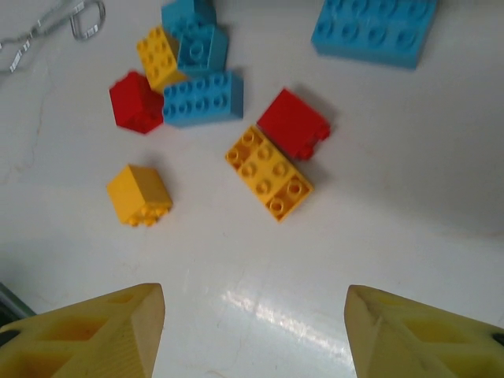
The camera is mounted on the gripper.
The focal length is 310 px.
**Question:** Can you confirm whether the yellow lego seen at (140, 198) is narrower than 0.053 metres?
(a) No (b) Yes
**Answer:** b

**Question:** Is it left or right that the small yellow block seen at (158, 50) needs to move in order to be horizontally centred in the image?
(a) left (b) right
**Answer:** b

**Question:** Which lateral direction should the yellow lego seen at (140, 198) be displaced in so that it is horizontally centred in the frame, the camera remaining stationary?
(a) left (b) right
**Answer:** b

**Question:** Up or down: where is the yellow lego seen at (140, 198) in the image relative to the small yellow block seen at (158, 50)?
(a) down (b) up
**Answer:** a

**Question:** in this photo, which way does the red block seen at (291, 124) have to slide to end up at the small yellow block seen at (158, 50): right or left?
(a) right (b) left
**Answer:** b

**Question:** Is the measured width of the red block seen at (291, 124) below 0.02 metres?
(a) No (b) Yes
**Answer:** a

**Question:** vertically in the picture, does the yellow lego seen at (140, 198) go down or up to reach the red block seen at (291, 124)?
(a) down (b) up
**Answer:** b

